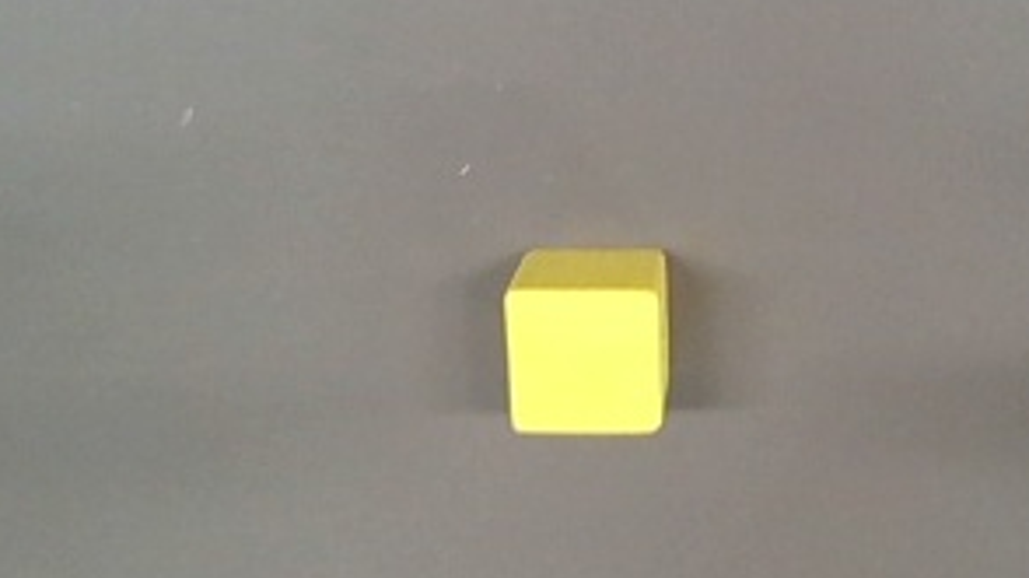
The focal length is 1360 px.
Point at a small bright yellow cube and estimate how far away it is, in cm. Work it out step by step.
Position in the image: (582, 313)
Opposite edges: (586, 250), (586, 432)
Apparent size = 432 - 250 = 182 px
True size ≈ 6.2 cm
Distance = focal length * true size / apparent size = 1360 * 6.2 / 182 = 46.3 cm
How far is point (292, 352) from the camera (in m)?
0.495
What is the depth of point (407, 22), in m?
0.456
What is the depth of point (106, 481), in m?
0.517
